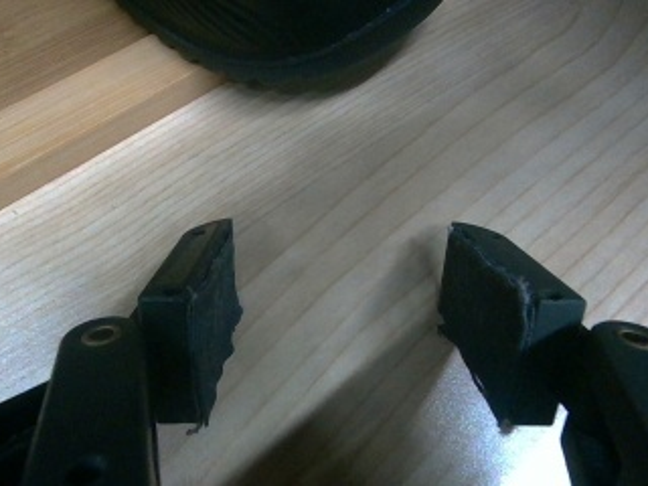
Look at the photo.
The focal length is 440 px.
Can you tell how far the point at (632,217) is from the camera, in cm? The depth is 12.3 cm.
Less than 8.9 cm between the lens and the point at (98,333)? Yes
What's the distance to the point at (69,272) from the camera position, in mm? It's about 107 mm away.
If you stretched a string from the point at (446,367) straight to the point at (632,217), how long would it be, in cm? roughly 6.8 cm
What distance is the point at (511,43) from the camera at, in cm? I'd estimate 14.6 cm.
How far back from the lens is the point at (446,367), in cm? About 10.4 cm from the camera.
